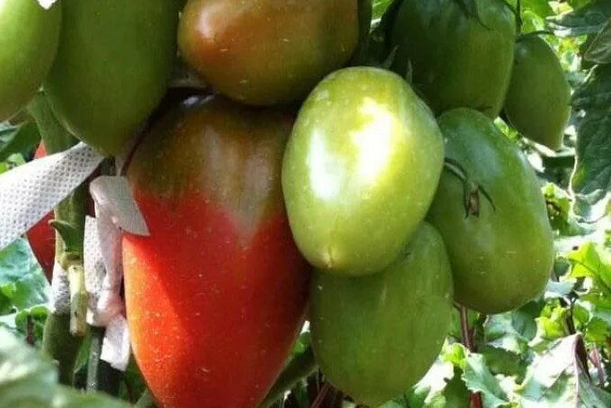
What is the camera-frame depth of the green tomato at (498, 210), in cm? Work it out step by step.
Edge pixels: (450, 109), (516, 309)
Real size across the line of sight ≈ 9.9 cm
Size in pixels = √((516 - 450)² + (309 - 109)²) = 211 px
Focal length ≈ 1030 px
Depth = focal length · real size / size in pixels = 1030 · 9.9 / 211 = 48.3 cm
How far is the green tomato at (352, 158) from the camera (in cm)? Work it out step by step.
Edge pixels: (362, 66), (362, 276)
Real size across the line of sight ≈ 8.9 cm
Size in pixels = 276 - 66 = 210 px
Depth = focal length · real size / size in pixels = 1030 · 8.9 / 210 = 43.7 cm
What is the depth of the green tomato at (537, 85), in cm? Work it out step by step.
Edge pixels: (545, 40), (526, 138)
Real size across the line of sight ≈ 5.6 cm
Size in pixels = √((545 - 526)² + (138 - 40)²) = 100 px
Depth = focal length · real size / size in pixels = 1030 · 5.6 / 100 = 57.7 cm
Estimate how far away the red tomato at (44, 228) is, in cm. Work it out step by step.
Edge pixels: (36, 148), (49, 282)
Real size across the line of sight ≈ 10.6 cm
Size in pixels = √((49 - 36)² + (282 - 148)²) = 135 px
Depth = focal length · real size / size in pixels = 1030 · 10.6 / 135 = 80.9 cm
